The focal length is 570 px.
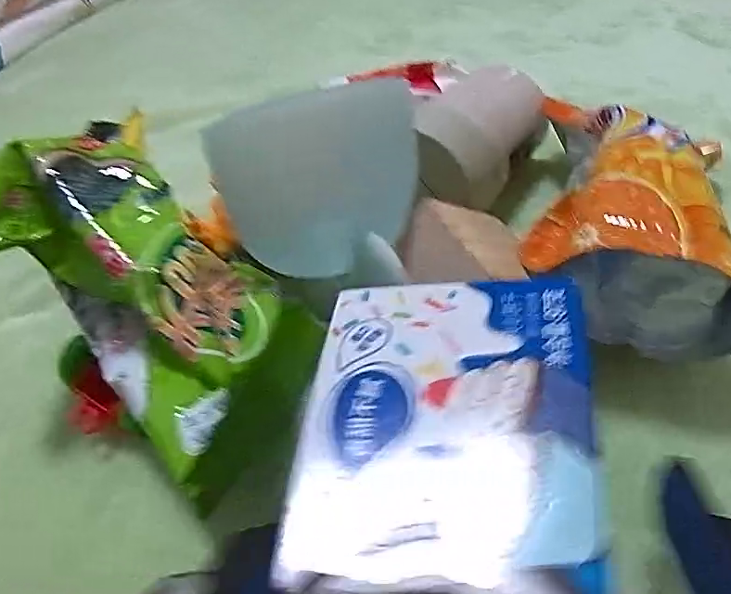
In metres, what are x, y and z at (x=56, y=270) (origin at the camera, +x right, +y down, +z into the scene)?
(-0.093, -0.009, 0.151)

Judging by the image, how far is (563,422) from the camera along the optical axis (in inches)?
3.68

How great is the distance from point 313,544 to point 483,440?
0.113 feet

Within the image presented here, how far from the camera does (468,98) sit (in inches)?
7.98

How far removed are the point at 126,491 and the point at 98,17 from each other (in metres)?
1.266

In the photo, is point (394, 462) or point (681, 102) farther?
point (681, 102)

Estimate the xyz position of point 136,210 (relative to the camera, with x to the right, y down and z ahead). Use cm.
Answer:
(-6.2, -2.3, 14.3)

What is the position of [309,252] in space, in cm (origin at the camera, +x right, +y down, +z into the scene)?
(-1.5, -1.2, 15.5)

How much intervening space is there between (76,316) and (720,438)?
0.631 feet

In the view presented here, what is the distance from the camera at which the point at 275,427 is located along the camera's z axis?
13.5 cm

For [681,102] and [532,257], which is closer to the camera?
[532,257]

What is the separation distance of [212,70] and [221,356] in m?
0.408

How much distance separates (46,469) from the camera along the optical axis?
163 millimetres

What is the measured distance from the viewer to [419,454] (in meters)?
0.096

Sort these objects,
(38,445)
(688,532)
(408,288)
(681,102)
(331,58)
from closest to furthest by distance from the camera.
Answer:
1. (688,532)
2. (408,288)
3. (38,445)
4. (681,102)
5. (331,58)

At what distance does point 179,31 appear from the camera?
0.654 meters

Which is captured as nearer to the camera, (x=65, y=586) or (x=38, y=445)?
(x=65, y=586)

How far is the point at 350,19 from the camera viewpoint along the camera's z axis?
518 millimetres

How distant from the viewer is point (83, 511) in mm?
149

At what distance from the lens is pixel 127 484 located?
0.506 ft

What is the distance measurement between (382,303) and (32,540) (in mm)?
134

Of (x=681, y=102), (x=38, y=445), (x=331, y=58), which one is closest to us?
(x=38, y=445)
